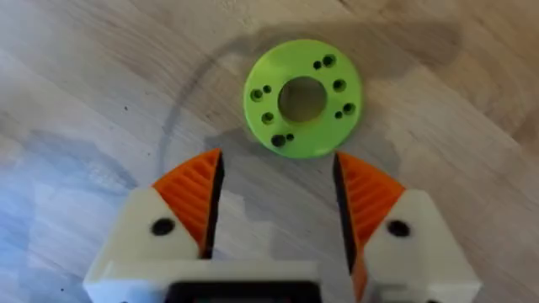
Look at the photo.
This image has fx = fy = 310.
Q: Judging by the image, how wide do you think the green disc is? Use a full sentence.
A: The green disc measures 3.4 inches across.
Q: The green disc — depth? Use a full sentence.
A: The depth of the green disc is 8.5 inches.
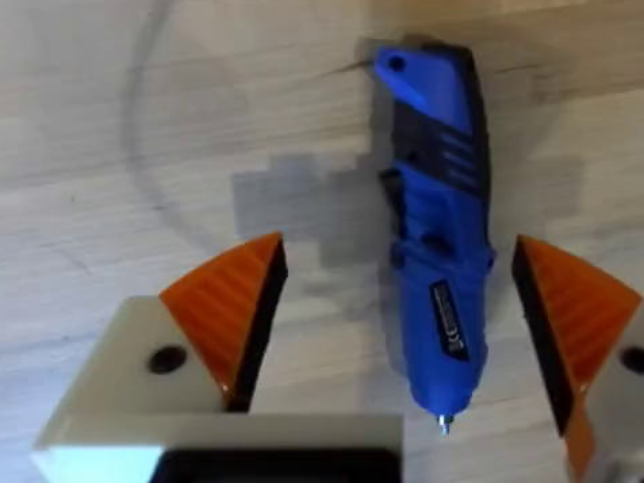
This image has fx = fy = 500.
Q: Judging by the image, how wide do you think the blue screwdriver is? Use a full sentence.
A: The blue screwdriver measures 1.8 inches across.
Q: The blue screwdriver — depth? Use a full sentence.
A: The depth of the blue screwdriver is 8.9 inches.
